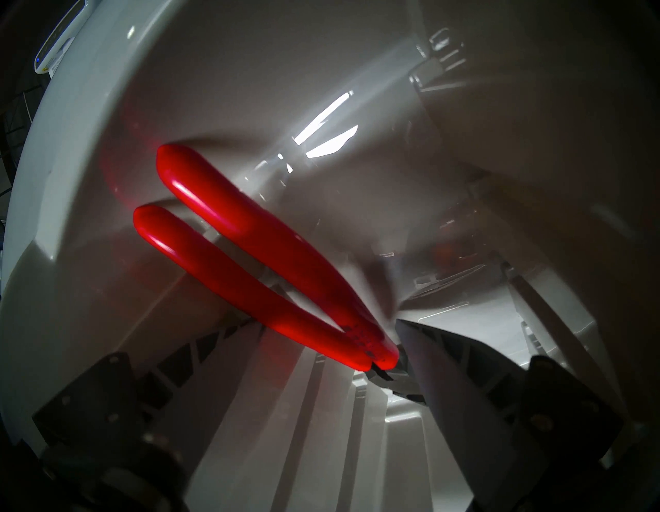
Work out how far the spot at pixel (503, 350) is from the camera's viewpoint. 14.1 centimetres
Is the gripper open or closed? It is open.
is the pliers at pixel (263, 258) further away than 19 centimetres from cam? nope
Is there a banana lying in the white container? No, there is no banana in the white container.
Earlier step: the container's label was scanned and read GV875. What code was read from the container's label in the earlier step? The code read from the label was GV875.
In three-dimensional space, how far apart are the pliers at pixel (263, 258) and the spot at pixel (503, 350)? 15.3 centimetres
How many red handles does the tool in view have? The tool has two red handles.
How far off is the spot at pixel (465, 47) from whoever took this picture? 7.1 centimetres
